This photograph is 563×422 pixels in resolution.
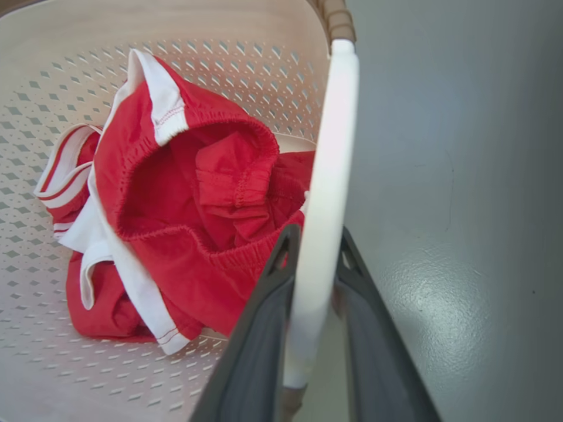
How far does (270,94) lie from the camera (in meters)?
0.210

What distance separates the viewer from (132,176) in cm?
17.9

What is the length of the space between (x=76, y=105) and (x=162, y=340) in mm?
202

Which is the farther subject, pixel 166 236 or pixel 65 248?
pixel 65 248

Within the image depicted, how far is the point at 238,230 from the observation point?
0.186 m

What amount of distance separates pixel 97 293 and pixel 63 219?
82 millimetres

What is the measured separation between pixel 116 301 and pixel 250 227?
10.8 centimetres

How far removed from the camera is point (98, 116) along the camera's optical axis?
0.256 meters

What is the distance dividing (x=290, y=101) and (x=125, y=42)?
121 millimetres

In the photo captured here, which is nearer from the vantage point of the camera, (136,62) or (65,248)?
(136,62)

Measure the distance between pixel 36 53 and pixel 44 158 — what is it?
8.1 centimetres

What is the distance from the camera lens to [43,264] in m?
0.246

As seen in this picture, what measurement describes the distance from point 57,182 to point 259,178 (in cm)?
17.6

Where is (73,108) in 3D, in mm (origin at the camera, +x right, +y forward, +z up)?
(-173, 245, 85)

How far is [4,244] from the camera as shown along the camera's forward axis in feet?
0.755

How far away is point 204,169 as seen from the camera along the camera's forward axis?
181 mm

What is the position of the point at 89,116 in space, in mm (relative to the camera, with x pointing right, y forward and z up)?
(-164, 253, 81)

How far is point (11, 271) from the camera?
233 mm

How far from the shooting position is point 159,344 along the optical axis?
0.648 ft

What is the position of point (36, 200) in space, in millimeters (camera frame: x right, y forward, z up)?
(-199, 242, 8)
